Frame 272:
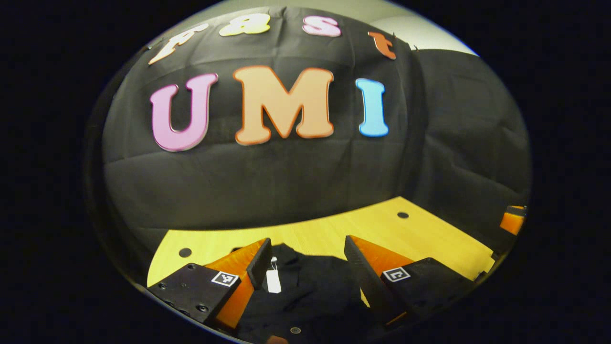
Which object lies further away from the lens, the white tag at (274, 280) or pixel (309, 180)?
pixel (309, 180)
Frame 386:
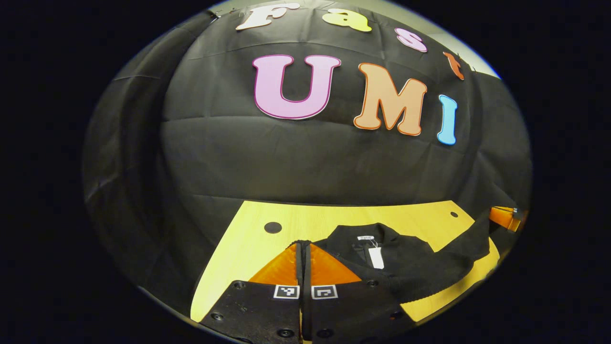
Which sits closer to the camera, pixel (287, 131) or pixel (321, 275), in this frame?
pixel (321, 275)
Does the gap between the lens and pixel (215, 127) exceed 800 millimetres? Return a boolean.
false
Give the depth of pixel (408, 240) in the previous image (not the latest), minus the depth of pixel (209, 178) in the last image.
-130 millimetres
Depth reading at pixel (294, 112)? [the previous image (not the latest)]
roughly 450 millimetres
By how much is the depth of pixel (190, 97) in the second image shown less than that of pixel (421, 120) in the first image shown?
88 millimetres
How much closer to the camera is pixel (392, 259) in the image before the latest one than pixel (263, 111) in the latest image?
372 millimetres
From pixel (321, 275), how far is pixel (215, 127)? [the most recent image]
roughly 567 millimetres
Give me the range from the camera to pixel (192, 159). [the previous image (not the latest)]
roughly 393 millimetres
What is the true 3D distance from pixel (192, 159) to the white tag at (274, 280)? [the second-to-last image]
roughly 468 millimetres
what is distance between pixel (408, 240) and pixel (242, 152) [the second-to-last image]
roughly 644 millimetres
